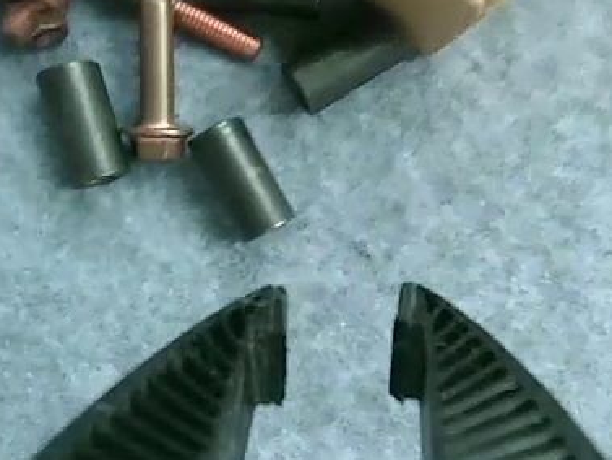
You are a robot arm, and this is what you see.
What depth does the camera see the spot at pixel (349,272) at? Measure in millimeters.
It's roughly 227 mm from the lens.
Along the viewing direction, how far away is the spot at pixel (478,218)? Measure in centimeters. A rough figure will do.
Depth: 23 cm.
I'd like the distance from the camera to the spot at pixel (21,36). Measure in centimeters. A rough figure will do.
The spot at pixel (21,36) sits about 20 cm away.
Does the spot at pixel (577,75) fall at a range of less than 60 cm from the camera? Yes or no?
Yes.
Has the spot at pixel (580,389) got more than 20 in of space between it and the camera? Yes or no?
No.
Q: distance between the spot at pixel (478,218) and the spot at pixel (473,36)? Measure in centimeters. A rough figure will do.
Roughly 6 cm.
